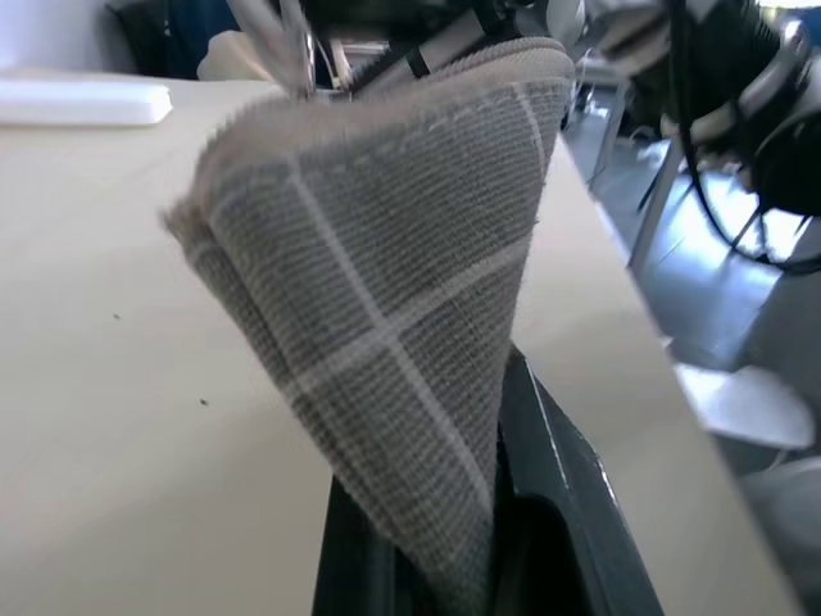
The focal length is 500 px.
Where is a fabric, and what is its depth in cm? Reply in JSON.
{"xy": [357, 231], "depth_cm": 5.2}
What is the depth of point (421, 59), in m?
0.149
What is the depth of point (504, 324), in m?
0.063
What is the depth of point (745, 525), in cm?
17.9
